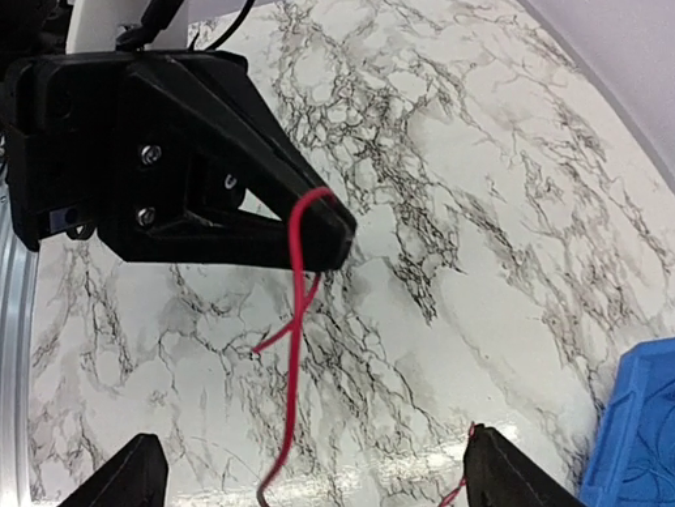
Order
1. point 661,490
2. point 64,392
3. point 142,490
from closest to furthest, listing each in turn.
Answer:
point 142,490
point 661,490
point 64,392

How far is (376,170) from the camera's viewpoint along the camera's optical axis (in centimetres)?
44.6

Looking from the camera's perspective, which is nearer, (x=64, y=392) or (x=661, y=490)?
(x=661, y=490)

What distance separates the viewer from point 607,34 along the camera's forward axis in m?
0.46

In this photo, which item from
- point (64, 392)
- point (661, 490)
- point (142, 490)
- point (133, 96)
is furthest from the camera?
point (64, 392)

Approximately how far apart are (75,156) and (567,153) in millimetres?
468

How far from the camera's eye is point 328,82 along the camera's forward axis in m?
0.52

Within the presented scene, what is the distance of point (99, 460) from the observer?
321mm

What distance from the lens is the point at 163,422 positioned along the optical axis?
33.8cm

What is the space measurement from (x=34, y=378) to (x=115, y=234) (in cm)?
33.9

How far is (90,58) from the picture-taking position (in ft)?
0.36

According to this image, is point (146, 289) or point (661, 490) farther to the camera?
point (146, 289)

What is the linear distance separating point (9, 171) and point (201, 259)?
71 millimetres

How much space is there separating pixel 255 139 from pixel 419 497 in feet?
0.95

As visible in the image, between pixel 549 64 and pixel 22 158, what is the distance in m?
0.59

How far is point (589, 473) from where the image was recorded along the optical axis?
267 mm

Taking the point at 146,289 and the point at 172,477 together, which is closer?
the point at 172,477

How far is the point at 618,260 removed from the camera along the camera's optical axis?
1.234 ft

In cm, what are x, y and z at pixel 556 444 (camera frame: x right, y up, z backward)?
(17.4, -15.1, -30.6)

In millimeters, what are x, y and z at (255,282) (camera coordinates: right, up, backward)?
(-73, -26, -395)

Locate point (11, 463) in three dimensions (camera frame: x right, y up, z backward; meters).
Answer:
(-0.306, -0.205, -0.318)

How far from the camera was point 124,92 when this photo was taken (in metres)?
0.12

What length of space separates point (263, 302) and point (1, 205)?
15.65 inches
